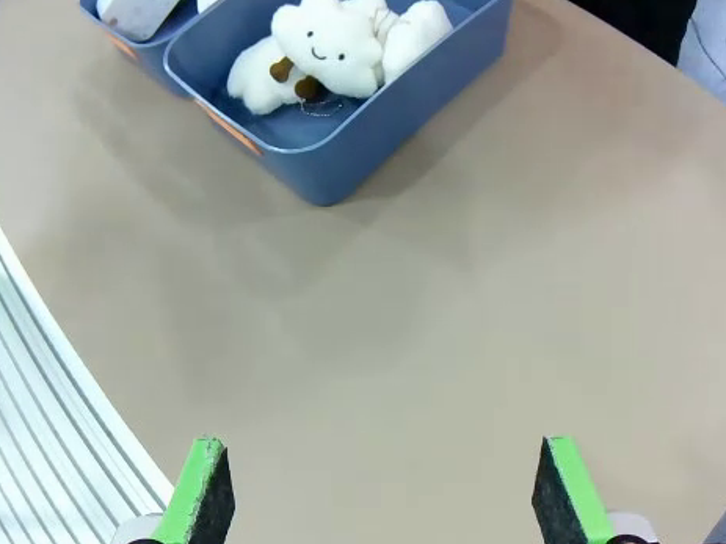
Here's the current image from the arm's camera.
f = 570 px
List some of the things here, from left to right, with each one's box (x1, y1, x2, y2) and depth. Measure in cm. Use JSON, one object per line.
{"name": "white cloud plush toy", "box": [227, 36, 320, 116], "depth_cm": 47.1}
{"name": "white cloud plush toy", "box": [383, 0, 452, 83], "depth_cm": 44.2}

